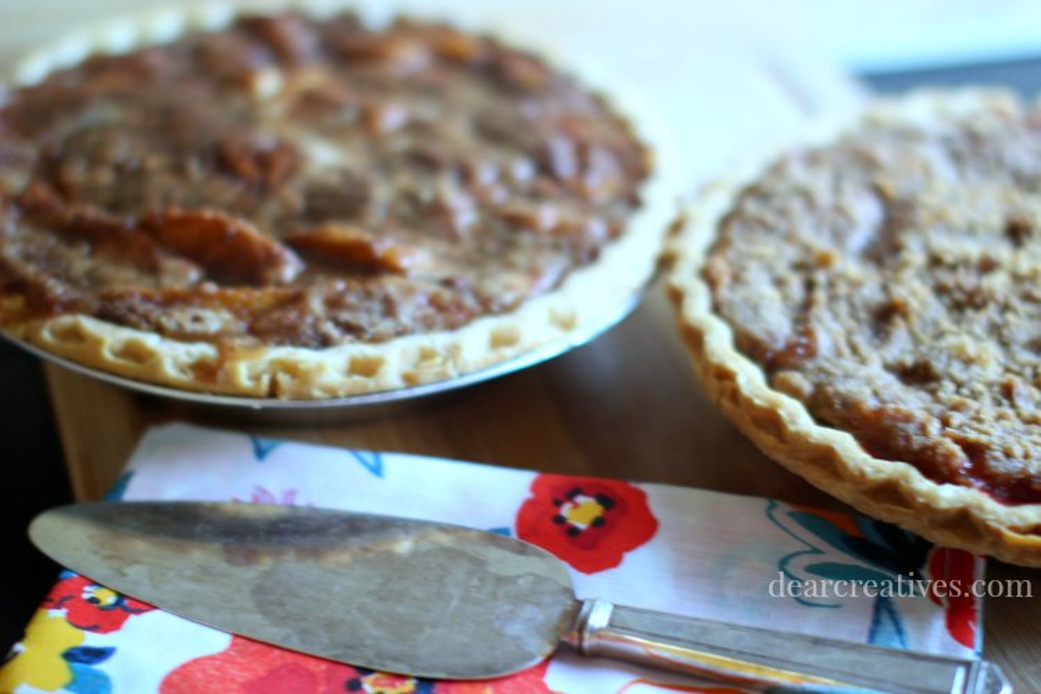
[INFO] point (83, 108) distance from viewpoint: 0.630 m.
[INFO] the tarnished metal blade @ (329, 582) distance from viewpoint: 0.448 m.
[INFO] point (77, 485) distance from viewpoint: 0.527 m.
